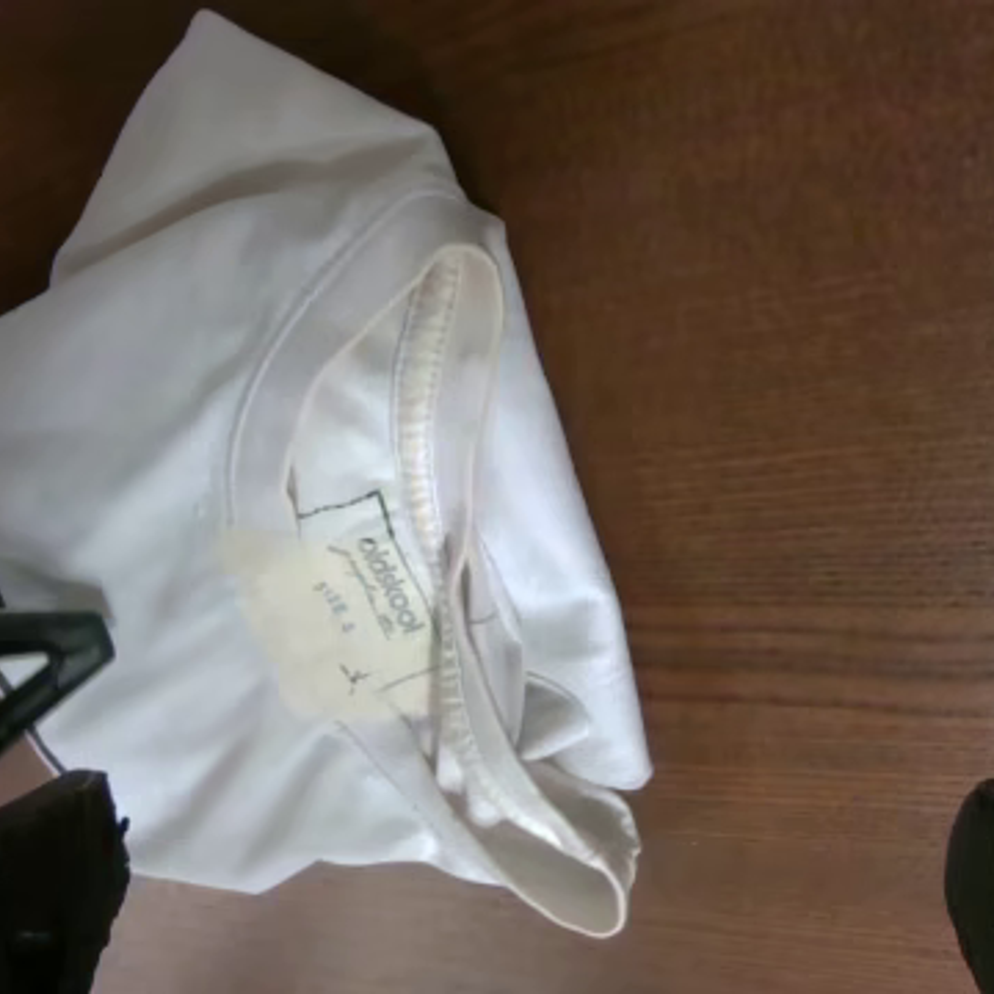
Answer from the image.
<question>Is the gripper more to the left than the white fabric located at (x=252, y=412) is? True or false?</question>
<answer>false</answer>
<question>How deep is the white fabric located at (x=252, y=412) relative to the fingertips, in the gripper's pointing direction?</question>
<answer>13.2cm</answer>
